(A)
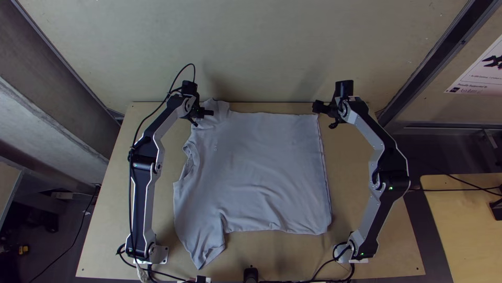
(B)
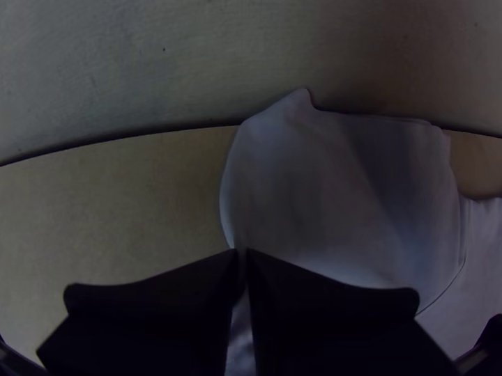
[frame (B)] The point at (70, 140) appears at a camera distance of 6.3 inches.
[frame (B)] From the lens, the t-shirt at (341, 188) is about 6.0 inches away.
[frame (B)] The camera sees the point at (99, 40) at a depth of 3.6 inches.
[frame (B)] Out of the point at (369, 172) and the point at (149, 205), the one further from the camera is the point at (369, 172).
